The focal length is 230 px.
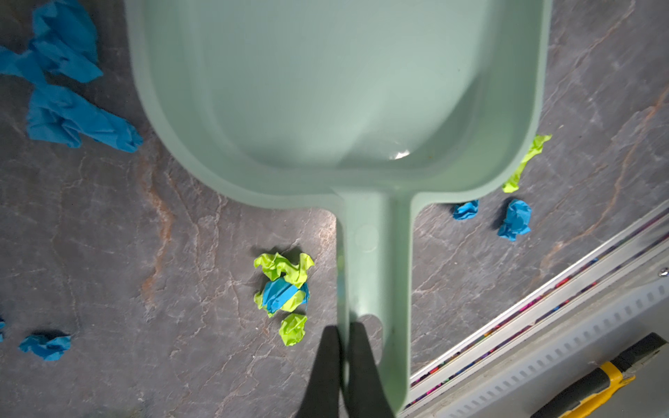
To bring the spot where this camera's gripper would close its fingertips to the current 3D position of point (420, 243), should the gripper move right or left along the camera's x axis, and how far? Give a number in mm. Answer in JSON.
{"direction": "right", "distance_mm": 60}

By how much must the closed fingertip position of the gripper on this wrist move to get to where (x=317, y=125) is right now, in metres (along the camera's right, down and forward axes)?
(-0.009, -0.085, 0.013)

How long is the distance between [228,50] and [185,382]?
251 mm

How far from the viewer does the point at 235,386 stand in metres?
0.219

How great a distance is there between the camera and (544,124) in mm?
143

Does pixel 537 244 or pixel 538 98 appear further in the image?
pixel 537 244

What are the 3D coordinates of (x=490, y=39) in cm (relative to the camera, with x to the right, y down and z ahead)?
(6.9, -7.1, 10.7)

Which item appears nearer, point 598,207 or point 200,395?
point 598,207

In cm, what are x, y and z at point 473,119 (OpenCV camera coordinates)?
(6.5, -3.9, 11.3)

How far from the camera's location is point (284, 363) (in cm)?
21.3

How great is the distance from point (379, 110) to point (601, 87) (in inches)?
5.52

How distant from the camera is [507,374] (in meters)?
0.268

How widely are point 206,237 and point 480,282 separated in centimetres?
21.2

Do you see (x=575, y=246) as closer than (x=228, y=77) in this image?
No

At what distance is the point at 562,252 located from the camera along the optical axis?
194 millimetres

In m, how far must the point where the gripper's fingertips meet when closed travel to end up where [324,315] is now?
0.103

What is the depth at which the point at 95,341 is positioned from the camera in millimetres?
175

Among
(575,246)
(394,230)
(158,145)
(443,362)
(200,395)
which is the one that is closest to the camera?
(394,230)

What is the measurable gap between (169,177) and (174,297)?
0.087 metres

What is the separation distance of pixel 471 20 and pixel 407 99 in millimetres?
42

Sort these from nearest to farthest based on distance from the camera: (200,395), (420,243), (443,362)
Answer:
(420,243) → (200,395) → (443,362)

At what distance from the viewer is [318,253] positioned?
0.164m

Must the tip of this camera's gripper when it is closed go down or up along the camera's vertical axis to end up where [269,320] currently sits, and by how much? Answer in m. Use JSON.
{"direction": "down", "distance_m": 0.034}

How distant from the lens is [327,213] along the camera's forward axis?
0.496ft

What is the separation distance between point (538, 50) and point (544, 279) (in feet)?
0.633

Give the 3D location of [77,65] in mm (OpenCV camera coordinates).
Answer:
(-105, -53, 95)

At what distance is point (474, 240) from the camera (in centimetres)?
17.6
